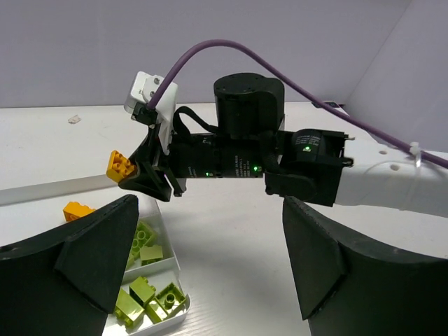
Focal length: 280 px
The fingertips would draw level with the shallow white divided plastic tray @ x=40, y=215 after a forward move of 0.138 m.
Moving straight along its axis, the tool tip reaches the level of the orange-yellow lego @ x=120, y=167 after 0.150 m.
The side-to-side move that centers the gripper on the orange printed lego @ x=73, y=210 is 0.220 m left.
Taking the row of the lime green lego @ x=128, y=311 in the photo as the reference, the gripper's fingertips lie above it.
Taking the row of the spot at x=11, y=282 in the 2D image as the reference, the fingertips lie above it.
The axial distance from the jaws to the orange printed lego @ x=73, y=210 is 0.137 m.
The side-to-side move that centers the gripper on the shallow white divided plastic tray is 0.281 m left.
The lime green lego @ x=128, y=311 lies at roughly 0.344 m from the camera.
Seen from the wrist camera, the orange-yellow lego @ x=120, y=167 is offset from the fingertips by 0.125 m left.
